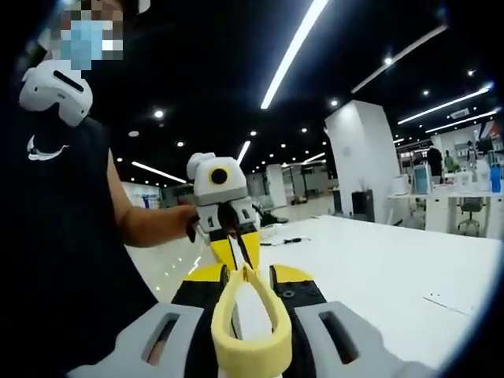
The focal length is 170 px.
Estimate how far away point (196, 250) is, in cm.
404.7
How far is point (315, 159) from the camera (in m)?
5.547
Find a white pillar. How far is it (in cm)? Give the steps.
Pixel: (273, 171)
Edge pixels: (272, 164), (279, 206)
Span in pixels = sqrt((279 - 272)**2 + (206 - 164)**2) = 43 px
Physical span ~ 156.5 cm
Depth = focal length * physical span / span in pixels = 170 * 156.5 / 43 = 618.7 cm
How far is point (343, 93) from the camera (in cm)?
239.1
